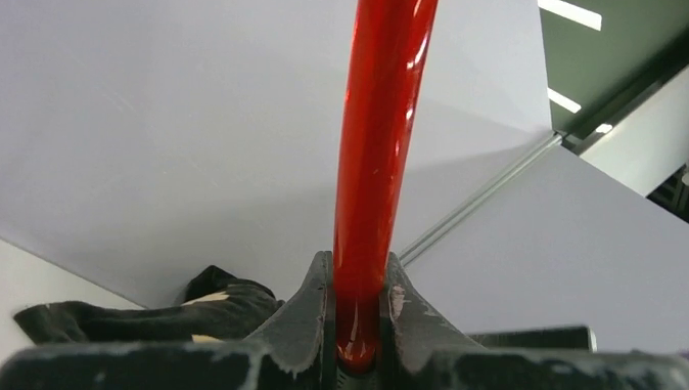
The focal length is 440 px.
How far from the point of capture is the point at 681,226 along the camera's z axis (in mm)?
897

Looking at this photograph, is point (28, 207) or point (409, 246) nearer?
point (28, 207)

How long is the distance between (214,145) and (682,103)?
1819mm

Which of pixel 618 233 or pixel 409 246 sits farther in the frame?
pixel 409 246

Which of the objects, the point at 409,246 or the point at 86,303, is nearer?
the point at 86,303

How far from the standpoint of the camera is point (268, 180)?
79.4 cm

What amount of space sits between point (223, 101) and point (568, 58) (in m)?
1.12

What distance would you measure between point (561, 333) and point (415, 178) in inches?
29.73

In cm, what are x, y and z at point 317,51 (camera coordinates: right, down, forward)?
(-4.2, -22.2, 69.4)

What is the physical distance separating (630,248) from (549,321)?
24.0cm

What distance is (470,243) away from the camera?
3.509 ft

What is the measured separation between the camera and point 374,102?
0.261 feet

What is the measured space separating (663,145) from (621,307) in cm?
132.9

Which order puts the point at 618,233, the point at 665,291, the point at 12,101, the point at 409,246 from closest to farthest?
1. the point at 12,101
2. the point at 665,291
3. the point at 618,233
4. the point at 409,246

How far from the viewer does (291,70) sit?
0.69 m

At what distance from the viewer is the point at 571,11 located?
1213 mm

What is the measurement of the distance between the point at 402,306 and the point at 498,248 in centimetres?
100.8

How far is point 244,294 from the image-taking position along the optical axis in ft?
2.39

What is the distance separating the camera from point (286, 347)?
0.247ft

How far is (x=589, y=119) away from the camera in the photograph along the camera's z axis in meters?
1.52

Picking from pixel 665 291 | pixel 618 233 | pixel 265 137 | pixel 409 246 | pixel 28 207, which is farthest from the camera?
pixel 409 246

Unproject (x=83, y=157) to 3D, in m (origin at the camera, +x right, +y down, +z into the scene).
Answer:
(-0.356, -0.051, 0.618)

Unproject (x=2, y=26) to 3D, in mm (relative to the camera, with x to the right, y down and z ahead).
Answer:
(-370, -183, 498)
